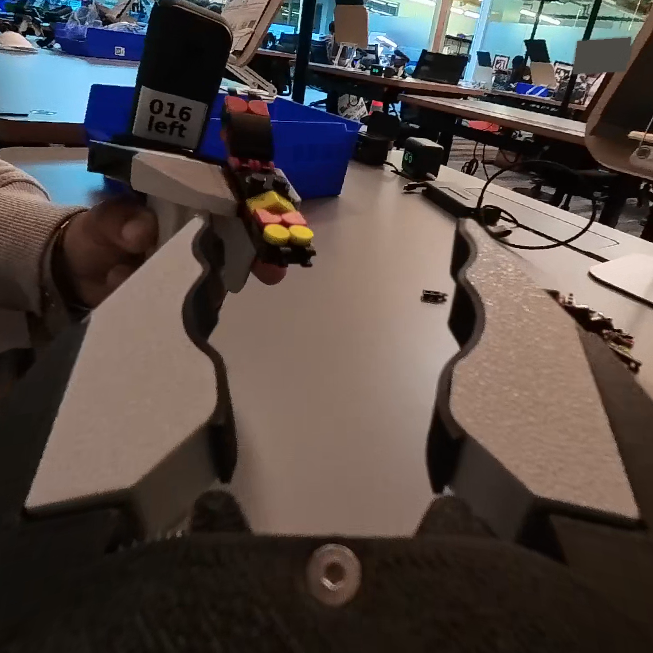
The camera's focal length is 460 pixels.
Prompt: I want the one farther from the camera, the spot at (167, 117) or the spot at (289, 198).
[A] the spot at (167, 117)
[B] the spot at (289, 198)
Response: A

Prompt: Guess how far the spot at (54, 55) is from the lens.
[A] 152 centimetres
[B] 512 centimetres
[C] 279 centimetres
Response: A

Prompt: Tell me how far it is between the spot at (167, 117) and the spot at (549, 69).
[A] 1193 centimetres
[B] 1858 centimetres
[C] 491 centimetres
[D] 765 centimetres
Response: C

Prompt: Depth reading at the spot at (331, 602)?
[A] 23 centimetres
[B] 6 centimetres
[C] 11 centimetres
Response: B

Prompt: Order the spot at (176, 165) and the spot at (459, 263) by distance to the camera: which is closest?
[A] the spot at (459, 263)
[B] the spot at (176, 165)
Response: A

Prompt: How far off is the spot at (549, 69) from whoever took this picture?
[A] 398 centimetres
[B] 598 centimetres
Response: A

